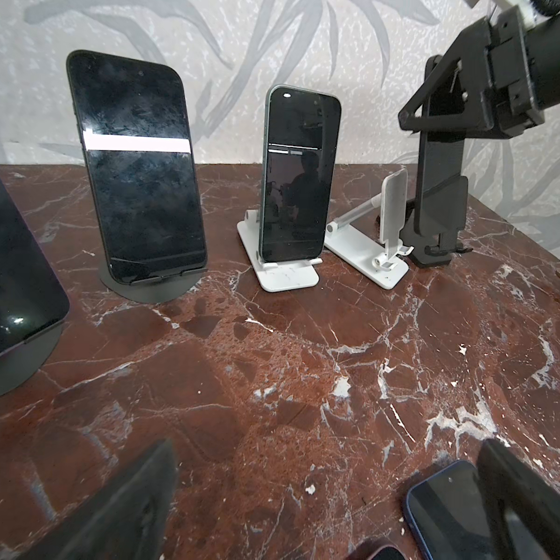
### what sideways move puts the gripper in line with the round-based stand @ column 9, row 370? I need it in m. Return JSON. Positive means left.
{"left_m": 0.207}

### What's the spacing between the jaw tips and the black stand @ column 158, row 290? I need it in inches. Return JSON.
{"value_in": 9.6}

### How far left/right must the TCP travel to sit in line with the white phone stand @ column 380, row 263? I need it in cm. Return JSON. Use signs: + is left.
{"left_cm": -6.4}

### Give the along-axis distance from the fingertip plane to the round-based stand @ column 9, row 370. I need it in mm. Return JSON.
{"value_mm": 95}

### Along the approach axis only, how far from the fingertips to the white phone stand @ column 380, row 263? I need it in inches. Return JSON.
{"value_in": 11.1}

